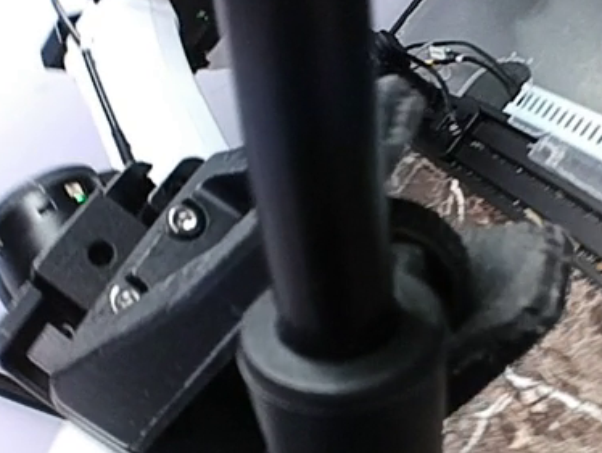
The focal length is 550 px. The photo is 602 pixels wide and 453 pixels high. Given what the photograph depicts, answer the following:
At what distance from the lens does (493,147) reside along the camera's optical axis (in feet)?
1.736

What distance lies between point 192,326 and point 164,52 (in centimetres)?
24.3

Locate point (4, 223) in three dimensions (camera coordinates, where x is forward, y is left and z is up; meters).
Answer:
(0.192, 0.114, 0.002)

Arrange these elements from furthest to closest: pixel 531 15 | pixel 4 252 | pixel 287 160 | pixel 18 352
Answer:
pixel 531 15
pixel 4 252
pixel 18 352
pixel 287 160

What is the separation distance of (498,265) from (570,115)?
47.4 cm

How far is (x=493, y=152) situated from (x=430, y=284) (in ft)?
1.664

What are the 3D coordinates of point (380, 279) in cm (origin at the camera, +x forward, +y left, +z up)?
(4.8, -0.7, -0.5)

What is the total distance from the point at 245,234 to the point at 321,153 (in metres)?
0.031

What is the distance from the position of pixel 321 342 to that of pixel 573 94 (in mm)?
514

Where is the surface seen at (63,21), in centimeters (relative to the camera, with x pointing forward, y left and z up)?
(30.5, 14.8, 12.5)

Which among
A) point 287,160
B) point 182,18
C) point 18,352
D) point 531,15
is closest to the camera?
point 287,160

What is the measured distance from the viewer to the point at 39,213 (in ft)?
0.626

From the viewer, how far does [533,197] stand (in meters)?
0.462

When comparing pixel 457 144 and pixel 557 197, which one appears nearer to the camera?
pixel 557 197

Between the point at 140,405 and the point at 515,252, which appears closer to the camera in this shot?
the point at 515,252

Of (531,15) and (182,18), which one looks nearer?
(182,18)

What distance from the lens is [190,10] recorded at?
1.086 ft

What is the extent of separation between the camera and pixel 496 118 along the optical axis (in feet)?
1.779

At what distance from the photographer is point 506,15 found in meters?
0.610

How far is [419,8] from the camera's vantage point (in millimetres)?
786

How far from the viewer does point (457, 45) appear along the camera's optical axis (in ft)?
2.149

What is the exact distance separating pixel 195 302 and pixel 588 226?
0.411m

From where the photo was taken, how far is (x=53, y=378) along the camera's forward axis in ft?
0.308
